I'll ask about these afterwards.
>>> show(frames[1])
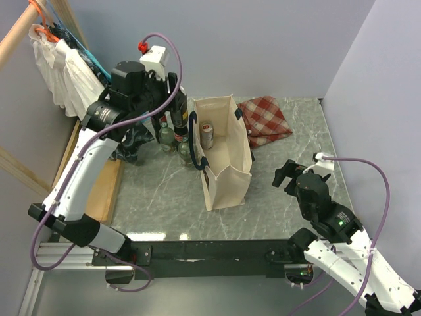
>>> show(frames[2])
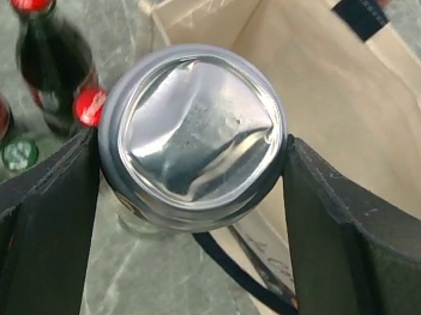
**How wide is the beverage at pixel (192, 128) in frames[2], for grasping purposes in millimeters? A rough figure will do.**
54

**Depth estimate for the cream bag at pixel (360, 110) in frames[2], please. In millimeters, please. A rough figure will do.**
430

